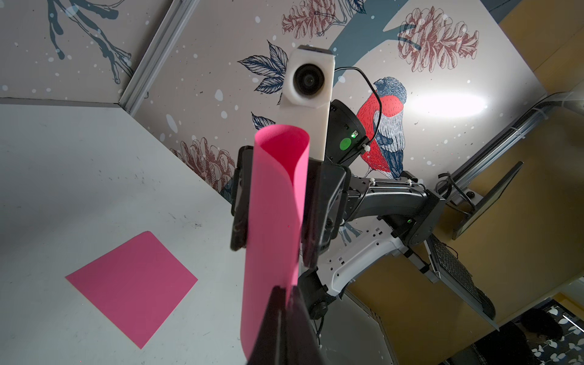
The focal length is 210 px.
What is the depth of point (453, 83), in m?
0.647
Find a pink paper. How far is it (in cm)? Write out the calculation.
Position in the image: (137, 283)
Opposite edges: (106, 253), (169, 314)
Span in the image = √((169 − 106)² + (314 − 253)²) = 88 px
Real span ≈ 14.4 cm
Depth = focal length × real span ÷ span in the image = 210 × 14.4 ÷ 88 = 34.4 cm
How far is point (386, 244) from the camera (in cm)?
43.7
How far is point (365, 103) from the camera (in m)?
0.686
